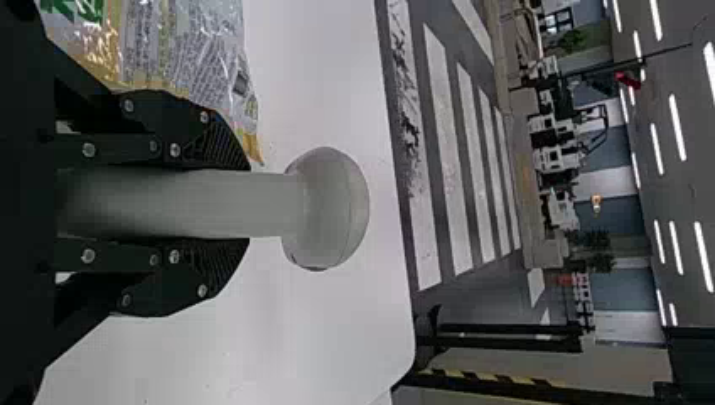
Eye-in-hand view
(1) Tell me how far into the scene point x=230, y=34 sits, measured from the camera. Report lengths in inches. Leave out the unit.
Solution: 10.4
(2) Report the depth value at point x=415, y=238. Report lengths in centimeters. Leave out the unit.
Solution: 249.5
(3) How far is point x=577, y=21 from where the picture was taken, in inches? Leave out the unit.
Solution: 477.2
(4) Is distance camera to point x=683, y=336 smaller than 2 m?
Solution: yes
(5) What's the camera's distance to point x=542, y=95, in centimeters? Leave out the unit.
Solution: 829.9
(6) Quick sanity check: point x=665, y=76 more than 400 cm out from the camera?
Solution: yes
